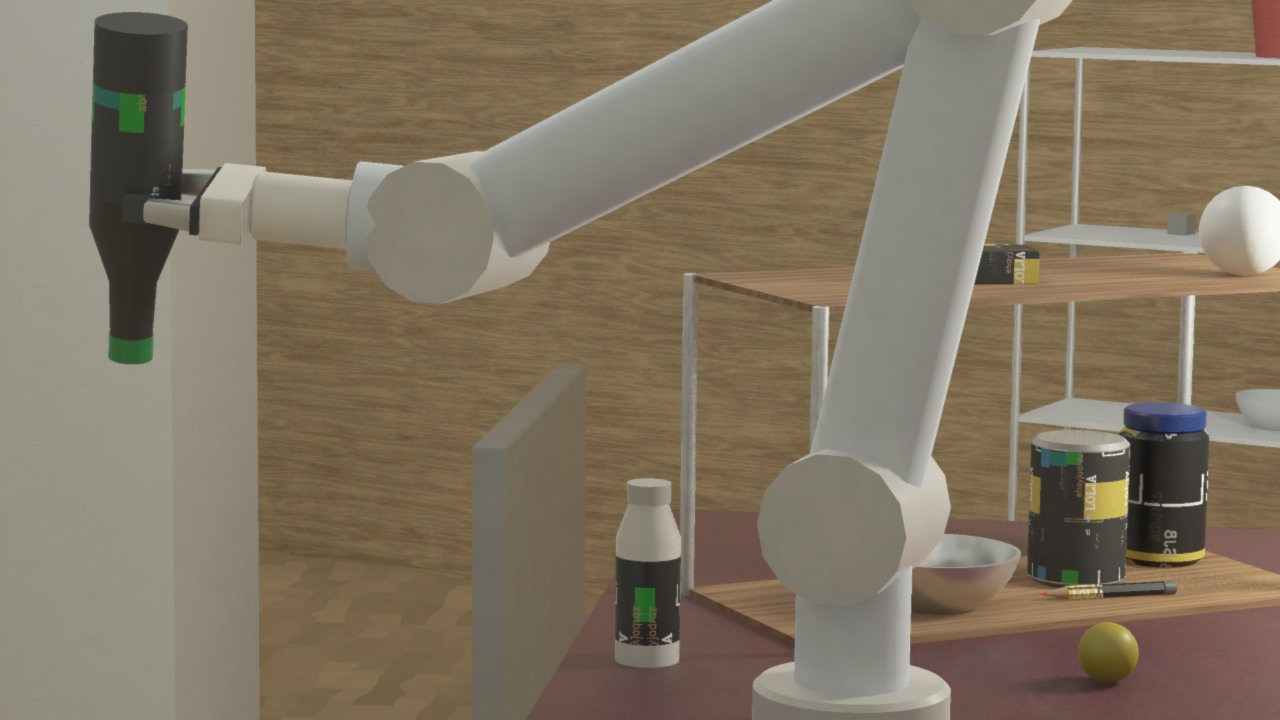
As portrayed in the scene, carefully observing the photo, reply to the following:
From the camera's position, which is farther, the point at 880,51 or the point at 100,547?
the point at 100,547

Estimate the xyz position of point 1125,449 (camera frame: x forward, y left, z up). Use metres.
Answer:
(2.239, -0.364, -0.067)

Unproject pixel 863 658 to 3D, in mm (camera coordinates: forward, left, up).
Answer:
(1806, -135, -180)

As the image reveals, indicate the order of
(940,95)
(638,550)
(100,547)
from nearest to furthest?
(940,95) → (638,550) → (100,547)

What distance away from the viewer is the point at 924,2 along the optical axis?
171.9 centimetres

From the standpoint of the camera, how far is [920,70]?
1746 millimetres

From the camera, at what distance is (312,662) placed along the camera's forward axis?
469.2cm

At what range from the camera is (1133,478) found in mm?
2318

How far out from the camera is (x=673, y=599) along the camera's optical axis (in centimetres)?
201.3

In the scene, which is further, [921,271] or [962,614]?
[962,614]

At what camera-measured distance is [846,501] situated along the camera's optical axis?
1776 mm

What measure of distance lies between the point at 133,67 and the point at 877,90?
2.96 m

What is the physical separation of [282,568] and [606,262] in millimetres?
850

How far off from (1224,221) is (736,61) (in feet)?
1.78

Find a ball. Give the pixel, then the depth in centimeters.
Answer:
(1108, 652), 196.6 centimeters

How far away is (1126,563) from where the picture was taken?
7.660ft

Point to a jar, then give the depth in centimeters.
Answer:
(1166, 483), 230.6 centimeters

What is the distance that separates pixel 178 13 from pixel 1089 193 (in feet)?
5.36

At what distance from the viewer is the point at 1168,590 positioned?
7.290 feet
